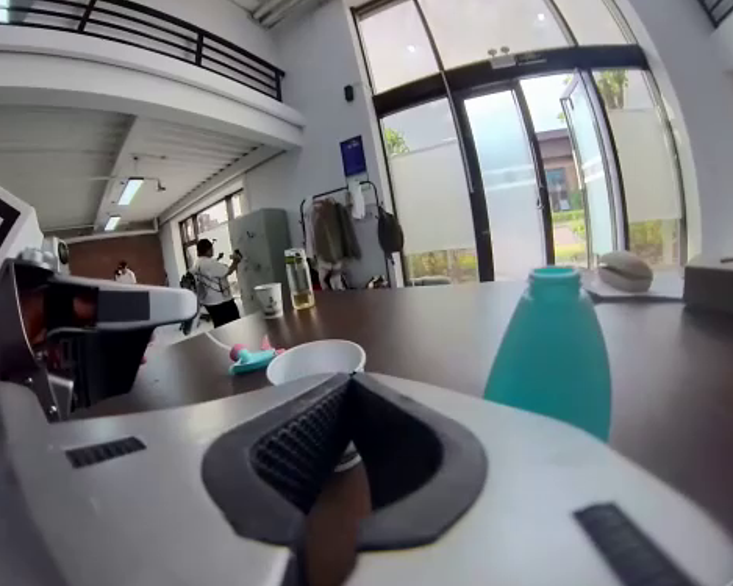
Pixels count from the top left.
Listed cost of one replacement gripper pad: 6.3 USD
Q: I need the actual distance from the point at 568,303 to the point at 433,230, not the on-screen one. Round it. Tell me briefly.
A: Roughly 9 ft.
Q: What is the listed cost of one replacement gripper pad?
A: The listed cost of one replacement gripper pad is 6.3 USD.
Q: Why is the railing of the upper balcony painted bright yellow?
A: The railing is black, not yellow.
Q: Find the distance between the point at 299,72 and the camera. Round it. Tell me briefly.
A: Roughly 8 ft from the viewpoint.
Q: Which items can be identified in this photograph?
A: Bottles, cups, a table, hanging clothes, glass doors, people
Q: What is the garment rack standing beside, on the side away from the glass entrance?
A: A grey cabinet
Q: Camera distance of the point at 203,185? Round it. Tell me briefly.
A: Close to 12 ft.
